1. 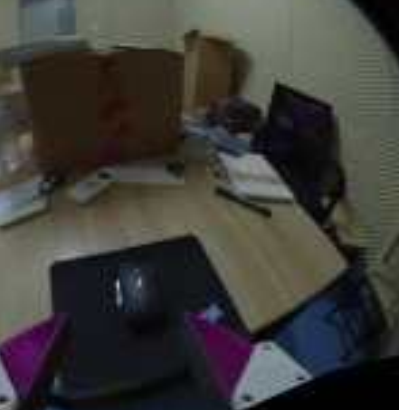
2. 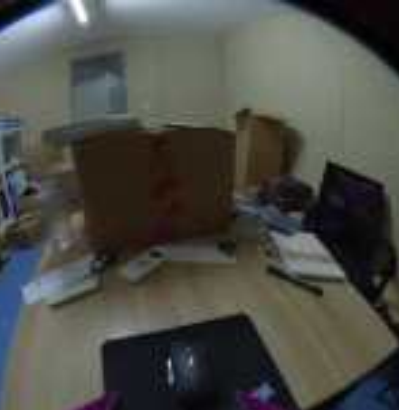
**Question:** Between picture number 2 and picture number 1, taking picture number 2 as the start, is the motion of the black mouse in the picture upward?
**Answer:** yes

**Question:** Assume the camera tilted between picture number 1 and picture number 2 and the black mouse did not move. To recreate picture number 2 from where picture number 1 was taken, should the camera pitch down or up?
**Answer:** up

